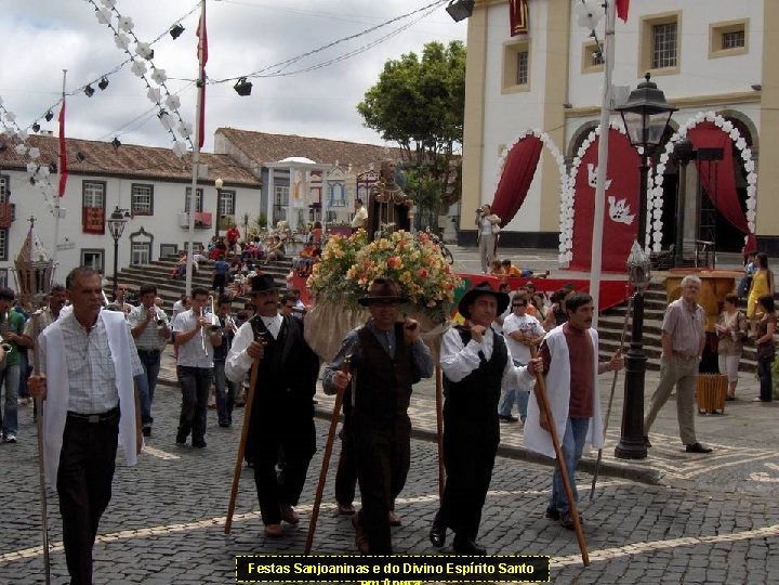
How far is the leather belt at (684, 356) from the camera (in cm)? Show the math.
Edges: (672, 353), (699, 359)
Real size ~ 27.2 cm
Size in the image = sqrt((699 - 672)**2 + (359 - 353)**2) = 28 px
Focal length ~ 1070 px
Distance from the camera = focal length * real size / size in the image = 1070 * 27.2 / 28 = 1039.4 cm
